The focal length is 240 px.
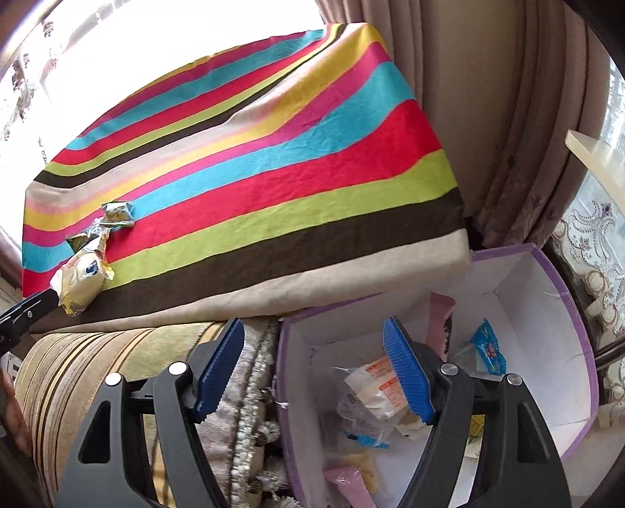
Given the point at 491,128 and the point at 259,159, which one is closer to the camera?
the point at 259,159

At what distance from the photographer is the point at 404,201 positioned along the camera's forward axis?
0.219 m

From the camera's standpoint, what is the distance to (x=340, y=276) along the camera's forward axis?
18.5 cm

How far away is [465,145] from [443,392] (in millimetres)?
753

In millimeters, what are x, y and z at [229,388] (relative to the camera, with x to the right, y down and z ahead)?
(-56, 85, 136)

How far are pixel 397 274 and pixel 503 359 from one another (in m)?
0.196

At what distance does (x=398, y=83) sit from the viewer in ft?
0.698

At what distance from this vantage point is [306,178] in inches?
10.20

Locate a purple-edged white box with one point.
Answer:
(547, 313)

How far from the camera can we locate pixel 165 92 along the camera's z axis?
0.437 metres

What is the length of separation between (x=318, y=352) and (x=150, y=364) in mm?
200

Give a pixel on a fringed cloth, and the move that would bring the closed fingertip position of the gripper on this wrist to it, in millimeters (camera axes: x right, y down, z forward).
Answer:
(254, 410), offset (-41, 64, 5)

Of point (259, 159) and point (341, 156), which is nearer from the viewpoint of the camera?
point (341, 156)

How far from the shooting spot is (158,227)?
260 mm

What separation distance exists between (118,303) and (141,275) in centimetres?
4.5

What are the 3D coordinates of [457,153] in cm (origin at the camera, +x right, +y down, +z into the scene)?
(43.1, -32.0, 57.8)

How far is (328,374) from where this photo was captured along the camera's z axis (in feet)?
0.868

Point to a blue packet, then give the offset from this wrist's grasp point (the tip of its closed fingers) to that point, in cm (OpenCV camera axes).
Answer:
[488, 348], offset (20.2, 6.6, 8.1)

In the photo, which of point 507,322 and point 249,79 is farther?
point 249,79

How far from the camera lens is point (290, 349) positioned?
0.196 metres
